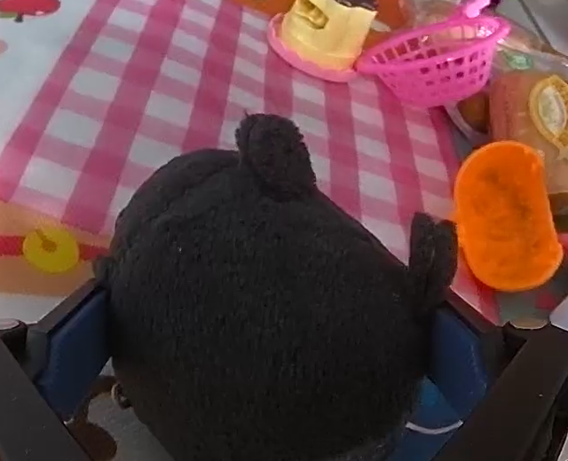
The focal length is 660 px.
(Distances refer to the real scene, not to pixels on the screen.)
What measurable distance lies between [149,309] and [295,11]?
0.785 ft

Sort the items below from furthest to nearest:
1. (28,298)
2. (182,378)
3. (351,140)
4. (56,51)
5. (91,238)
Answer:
(351,140) > (56,51) > (91,238) > (28,298) > (182,378)

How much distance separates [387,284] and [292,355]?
2.3 centimetres

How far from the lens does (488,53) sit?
309 millimetres

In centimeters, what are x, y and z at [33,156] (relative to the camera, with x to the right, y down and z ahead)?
(-8.4, -2.3, 21.1)

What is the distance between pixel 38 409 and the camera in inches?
3.07

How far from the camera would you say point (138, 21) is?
0.292 m

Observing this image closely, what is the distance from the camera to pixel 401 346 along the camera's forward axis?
4.88 inches

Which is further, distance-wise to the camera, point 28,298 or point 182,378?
point 28,298

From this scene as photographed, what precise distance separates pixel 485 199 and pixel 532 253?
2.9 cm

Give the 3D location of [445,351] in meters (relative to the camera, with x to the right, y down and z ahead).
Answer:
(0.030, 0.023, 0.121)

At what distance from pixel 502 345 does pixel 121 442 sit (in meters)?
0.100

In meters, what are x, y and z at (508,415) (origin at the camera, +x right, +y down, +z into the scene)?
(0.028, 0.024, 0.078)

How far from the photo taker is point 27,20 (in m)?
0.265

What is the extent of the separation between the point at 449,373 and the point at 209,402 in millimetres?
44

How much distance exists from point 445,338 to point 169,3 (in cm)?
25.0

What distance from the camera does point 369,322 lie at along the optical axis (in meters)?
0.122

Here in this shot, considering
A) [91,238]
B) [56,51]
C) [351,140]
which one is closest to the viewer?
[91,238]

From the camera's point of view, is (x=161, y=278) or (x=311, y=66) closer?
(x=161, y=278)

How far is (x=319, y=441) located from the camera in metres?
0.120

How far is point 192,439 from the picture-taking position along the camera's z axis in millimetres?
123

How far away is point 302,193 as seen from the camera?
0.131 m
